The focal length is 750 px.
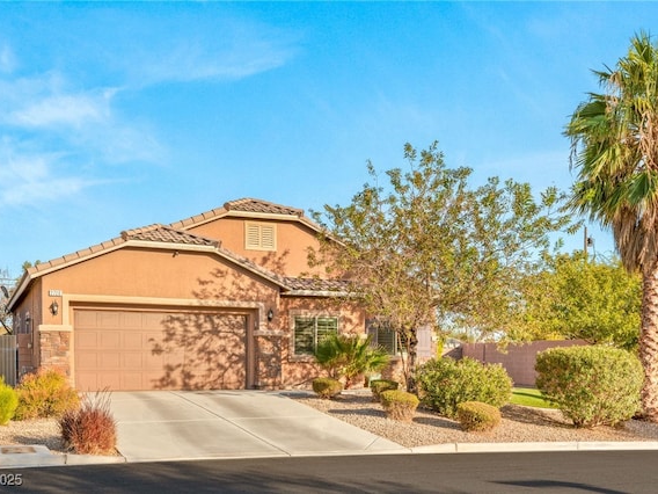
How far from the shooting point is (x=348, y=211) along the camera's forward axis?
20.7m

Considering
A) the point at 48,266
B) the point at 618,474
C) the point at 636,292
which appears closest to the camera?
the point at 618,474

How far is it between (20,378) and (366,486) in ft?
49.4

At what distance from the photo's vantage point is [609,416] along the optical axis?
19.0 meters

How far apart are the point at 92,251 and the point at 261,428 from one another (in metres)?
7.91

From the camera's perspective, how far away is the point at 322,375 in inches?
1000

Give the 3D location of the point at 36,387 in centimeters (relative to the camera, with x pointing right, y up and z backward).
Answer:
(-675, -325, -1722)

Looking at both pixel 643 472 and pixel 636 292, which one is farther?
pixel 636 292

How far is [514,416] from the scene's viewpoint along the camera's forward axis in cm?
2002

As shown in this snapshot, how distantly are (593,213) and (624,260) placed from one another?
1.60 metres

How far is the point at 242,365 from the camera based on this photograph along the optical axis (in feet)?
78.4

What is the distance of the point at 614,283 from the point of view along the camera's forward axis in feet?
130

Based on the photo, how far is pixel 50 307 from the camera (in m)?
20.7

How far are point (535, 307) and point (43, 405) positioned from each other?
1295cm

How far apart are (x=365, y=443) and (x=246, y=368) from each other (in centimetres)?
869

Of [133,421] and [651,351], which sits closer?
[133,421]

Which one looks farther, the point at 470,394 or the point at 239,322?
the point at 239,322

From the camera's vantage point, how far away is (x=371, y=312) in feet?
67.6

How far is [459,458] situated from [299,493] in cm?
503

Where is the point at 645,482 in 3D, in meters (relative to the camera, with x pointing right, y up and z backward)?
(5.33, -3.97, -12.57)

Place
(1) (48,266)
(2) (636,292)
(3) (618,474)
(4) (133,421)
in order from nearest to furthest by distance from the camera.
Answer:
1. (3) (618,474)
2. (4) (133,421)
3. (1) (48,266)
4. (2) (636,292)

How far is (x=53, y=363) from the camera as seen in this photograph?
2039cm

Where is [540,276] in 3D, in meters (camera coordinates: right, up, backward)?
(5.73, -0.80, -20.23)
